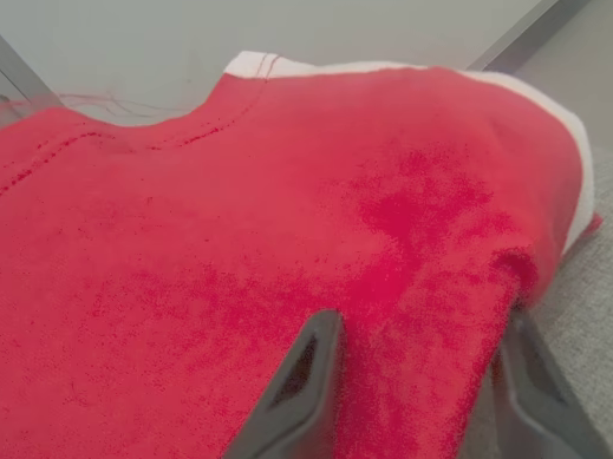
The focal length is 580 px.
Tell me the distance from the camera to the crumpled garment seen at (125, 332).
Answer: 14.9 cm.
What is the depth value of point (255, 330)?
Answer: 13.6 cm.
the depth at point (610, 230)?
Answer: 15.3 cm.
